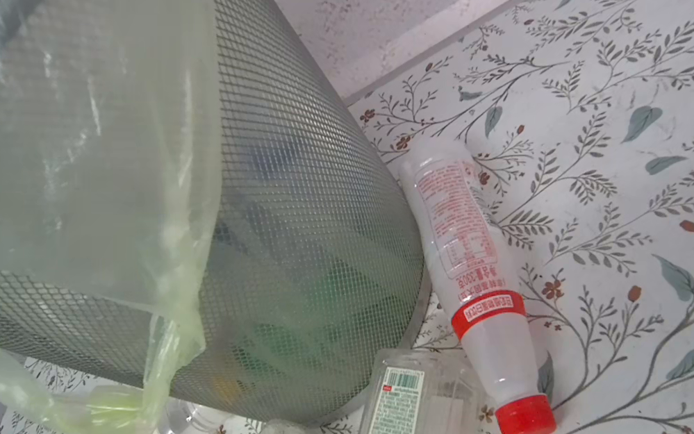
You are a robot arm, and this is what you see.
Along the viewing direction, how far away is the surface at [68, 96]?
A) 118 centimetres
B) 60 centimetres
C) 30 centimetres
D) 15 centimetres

D)

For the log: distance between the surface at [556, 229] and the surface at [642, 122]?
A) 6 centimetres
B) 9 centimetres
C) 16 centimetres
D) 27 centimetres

B)

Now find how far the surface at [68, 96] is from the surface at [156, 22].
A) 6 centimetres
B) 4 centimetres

B)

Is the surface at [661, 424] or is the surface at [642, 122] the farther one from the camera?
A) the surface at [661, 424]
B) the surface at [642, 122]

B)

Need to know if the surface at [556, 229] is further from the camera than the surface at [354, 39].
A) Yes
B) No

B)

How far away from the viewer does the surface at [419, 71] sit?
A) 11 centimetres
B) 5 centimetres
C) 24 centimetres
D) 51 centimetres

D)

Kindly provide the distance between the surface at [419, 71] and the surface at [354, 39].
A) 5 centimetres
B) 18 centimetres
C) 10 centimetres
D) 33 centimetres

C)

